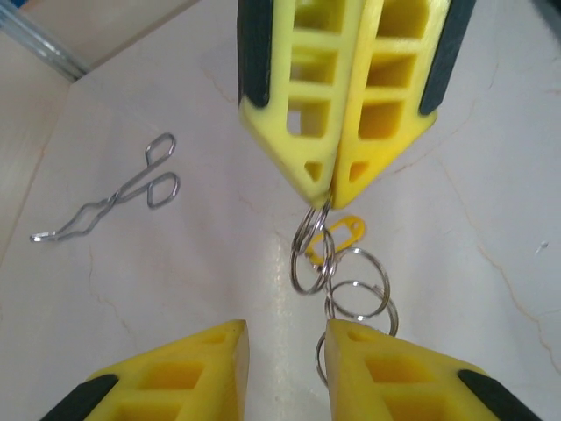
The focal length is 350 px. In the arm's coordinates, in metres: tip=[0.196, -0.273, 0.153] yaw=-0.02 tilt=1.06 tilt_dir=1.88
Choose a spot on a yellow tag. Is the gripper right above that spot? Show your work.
Yellow tag: at (355, 225)
Spot straight below the gripper: (407, 374)
Offset right in the picture ≈ -0.018 m
Offset up in the picture ≈ 0.100 m
Picture right, in the arm's axes = (cos(yaw), sin(yaw)) = (cos(-0.02), sin(-0.02)) = (1.000, -0.020)
Picture up, in the arm's axes = (-sin(yaw), cos(yaw)) = (0.020, 1.000)
Move = offset right × picture right + offset up × picture up = -0.018 × (1.000, -0.020) + 0.100 × (0.020, 1.000) = (-0.016, 0.100) m
Target = tip + move = (0.196, -0.273) + (-0.016, 0.100) = (0.180, -0.173) m
Length of the move = √((-0.016)² + 0.100²) = 0.101 m
Lined up (within 0.02 m)? 0.101 ≥ 0.02, so no
